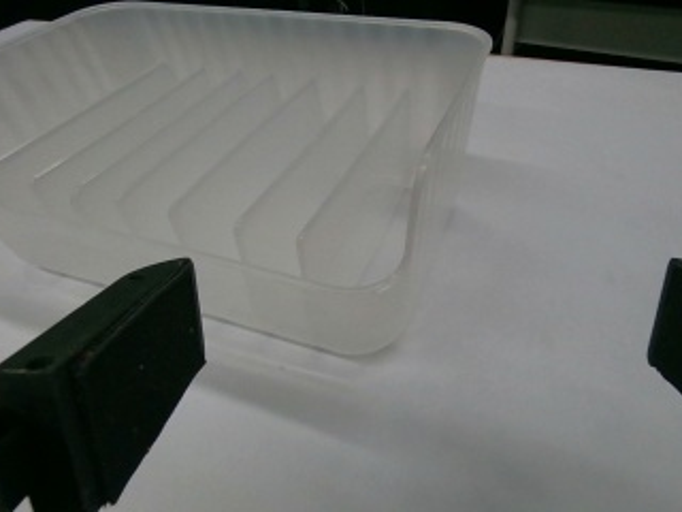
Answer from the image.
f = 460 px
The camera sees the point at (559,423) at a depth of 16 cm.
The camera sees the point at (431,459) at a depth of 16 cm.
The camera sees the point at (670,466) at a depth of 15 cm.
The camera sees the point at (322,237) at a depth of 17 cm.
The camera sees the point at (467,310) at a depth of 21 cm.
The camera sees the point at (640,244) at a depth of 22 cm.
